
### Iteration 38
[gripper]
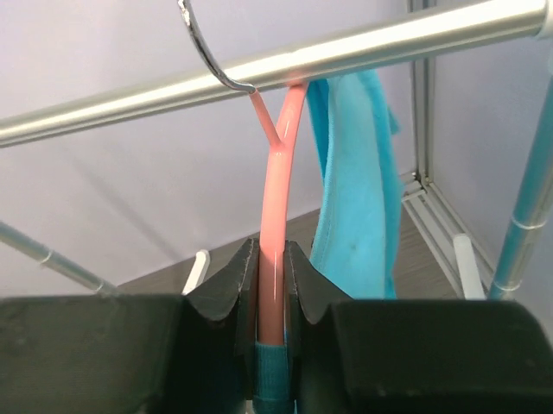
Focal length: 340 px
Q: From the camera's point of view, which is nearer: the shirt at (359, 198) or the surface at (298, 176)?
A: The shirt at (359, 198).
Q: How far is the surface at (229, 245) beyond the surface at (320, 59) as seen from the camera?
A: 0.666 m.
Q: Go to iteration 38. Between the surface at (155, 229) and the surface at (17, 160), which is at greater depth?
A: The surface at (155, 229).

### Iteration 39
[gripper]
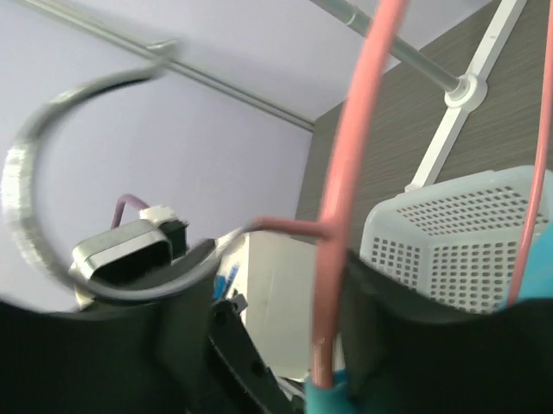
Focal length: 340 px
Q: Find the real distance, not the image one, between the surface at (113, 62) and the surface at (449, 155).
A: 0.830 m.
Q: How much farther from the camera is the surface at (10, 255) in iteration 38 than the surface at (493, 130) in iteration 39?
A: 0.233 m.
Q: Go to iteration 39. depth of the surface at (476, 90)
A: 0.514 m.
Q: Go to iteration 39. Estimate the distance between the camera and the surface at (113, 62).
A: 0.871 m.
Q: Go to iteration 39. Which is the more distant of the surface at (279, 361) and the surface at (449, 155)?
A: The surface at (449, 155).
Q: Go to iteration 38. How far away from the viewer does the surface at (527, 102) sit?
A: 0.395 m.
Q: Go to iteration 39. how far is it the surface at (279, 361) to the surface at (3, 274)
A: 0.665 m.
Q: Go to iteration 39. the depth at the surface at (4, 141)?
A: 0.754 m.
